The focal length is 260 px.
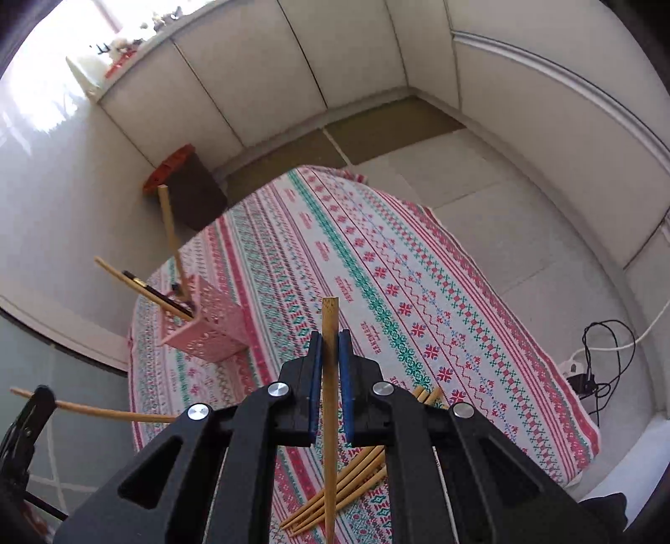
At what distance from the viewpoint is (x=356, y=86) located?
89.7 cm

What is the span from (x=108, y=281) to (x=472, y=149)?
1228 millimetres

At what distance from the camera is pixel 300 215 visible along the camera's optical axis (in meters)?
0.411

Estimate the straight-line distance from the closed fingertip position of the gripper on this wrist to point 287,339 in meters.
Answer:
0.197

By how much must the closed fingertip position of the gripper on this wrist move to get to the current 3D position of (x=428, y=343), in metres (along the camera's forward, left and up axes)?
(0.126, -0.103, -0.035)

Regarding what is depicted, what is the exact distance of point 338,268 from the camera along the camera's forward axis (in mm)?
339

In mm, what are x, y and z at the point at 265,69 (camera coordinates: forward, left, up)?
(737, 251, 805)

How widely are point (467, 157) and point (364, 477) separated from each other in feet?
2.925

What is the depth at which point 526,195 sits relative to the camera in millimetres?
567

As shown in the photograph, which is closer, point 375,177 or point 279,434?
point 279,434

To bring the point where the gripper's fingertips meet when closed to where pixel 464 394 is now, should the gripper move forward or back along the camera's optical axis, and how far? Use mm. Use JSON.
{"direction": "forward", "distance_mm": 86}

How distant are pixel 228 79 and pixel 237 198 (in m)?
0.511

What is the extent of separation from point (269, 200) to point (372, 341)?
1.020 ft

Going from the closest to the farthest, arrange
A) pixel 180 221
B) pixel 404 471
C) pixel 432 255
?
pixel 404 471 → pixel 432 255 → pixel 180 221

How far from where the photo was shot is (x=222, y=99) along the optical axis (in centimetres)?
78.4

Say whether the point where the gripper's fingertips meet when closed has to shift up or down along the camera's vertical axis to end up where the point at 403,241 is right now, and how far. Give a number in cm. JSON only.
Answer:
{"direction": "up", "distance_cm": 8.3}

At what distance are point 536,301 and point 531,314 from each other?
35mm

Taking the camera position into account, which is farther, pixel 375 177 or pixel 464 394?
pixel 375 177

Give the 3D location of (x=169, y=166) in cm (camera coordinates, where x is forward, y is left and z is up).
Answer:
(86.7, 68.2, 46.9)

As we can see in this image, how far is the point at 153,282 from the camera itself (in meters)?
0.481

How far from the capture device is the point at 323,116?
3.309 ft

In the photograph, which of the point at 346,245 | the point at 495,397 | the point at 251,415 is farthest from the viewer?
the point at 346,245

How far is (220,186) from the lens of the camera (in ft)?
3.585

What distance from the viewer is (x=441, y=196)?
66.3cm

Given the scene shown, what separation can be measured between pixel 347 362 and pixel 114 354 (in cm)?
56.6

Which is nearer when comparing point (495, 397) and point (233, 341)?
point (495, 397)

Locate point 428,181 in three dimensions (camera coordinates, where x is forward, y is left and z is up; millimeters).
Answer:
(707, -296, 290)
